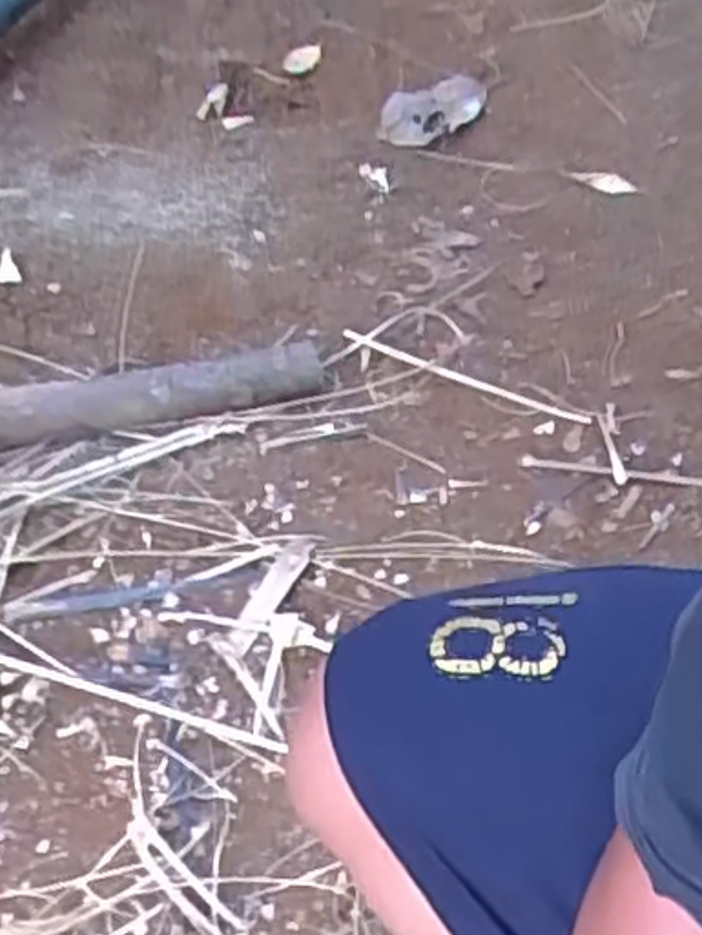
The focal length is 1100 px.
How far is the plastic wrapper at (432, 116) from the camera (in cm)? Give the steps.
Edges: (377, 128), (487, 98)
Real size ≈ 13.1 cm
Size in the image = √((487 - 377)² + (128 - 98)²) = 114 px
Depth = focal length · real size / size in the image = 1100 · 13.1 / 114 = 126.4 cm
